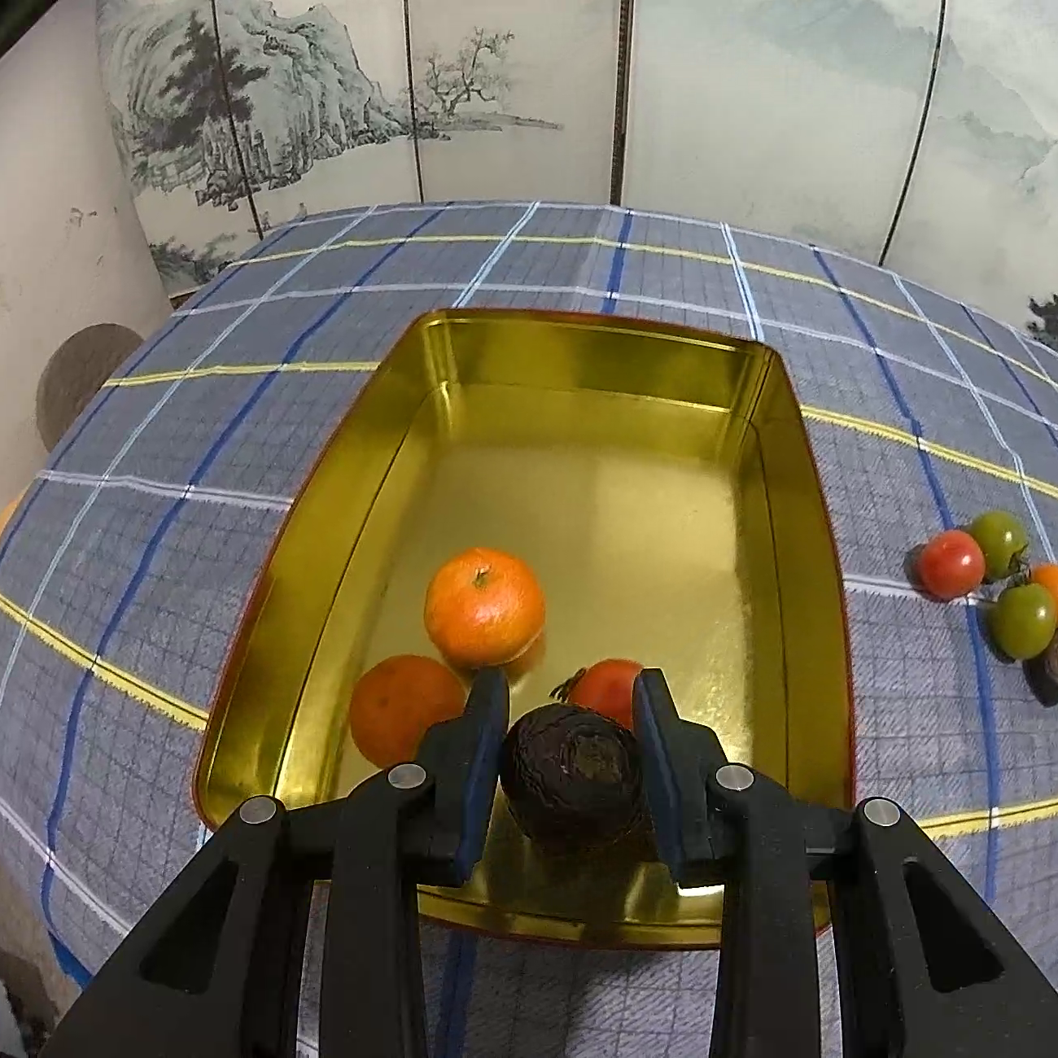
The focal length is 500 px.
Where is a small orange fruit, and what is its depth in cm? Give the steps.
Location: (486, 608)
Opposite edges: (433, 642), (533, 574)
Apparent span = sqrt((533 - 433)**2 + (642 - 574)**2) = 121 px
Real span ~ 3.9 cm
Depth = focal length * real span / apparent span = 500 * 3.9 / 121 = 16.1 cm
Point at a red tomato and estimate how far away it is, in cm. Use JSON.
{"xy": [952, 563], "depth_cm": 17.3}
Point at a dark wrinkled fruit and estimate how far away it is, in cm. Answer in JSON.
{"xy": [567, 766], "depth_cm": 9.8}
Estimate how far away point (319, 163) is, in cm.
79.4
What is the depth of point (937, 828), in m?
0.131
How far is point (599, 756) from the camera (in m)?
0.099
